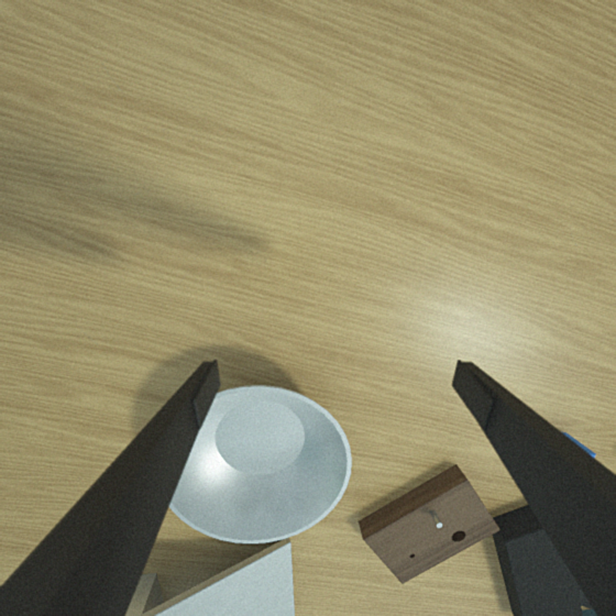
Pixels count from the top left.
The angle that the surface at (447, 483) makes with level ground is 89 degrees.
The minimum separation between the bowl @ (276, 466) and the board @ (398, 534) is 7 centimeters.
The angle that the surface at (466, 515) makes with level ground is 0 degrees.
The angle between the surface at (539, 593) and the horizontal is 0 degrees.
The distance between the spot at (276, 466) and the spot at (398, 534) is 12 centimeters.
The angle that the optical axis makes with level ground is 74 degrees.
